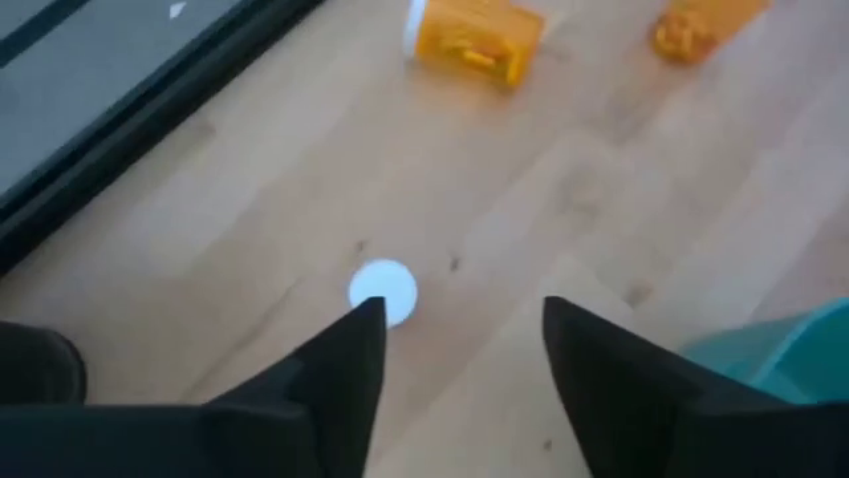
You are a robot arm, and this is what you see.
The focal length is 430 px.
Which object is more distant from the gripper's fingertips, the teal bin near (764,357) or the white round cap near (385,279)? The teal bin
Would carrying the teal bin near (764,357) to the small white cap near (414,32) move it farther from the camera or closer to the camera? Farther
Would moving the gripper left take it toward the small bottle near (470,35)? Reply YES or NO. NO
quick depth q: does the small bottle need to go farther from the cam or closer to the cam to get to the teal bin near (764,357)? Closer
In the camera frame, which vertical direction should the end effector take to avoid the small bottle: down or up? Down
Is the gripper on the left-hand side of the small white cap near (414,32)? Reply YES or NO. NO
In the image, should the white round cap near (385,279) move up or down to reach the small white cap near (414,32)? Up
